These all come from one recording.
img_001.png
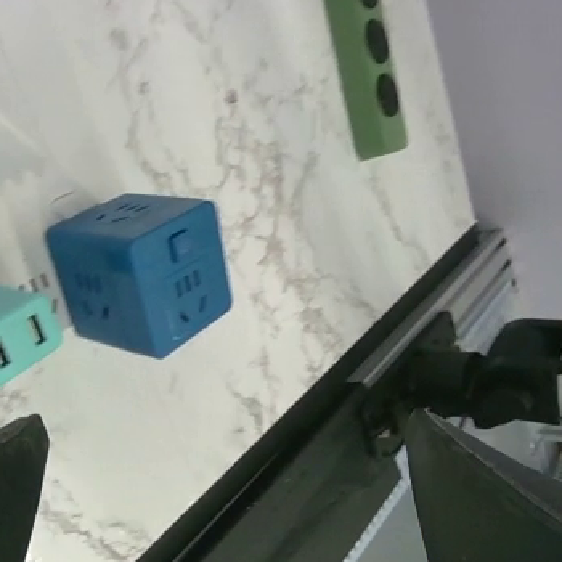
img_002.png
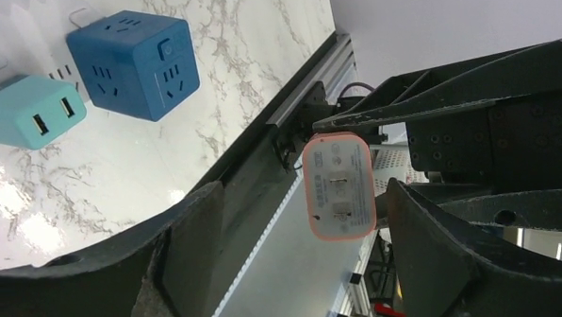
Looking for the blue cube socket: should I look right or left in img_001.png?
left
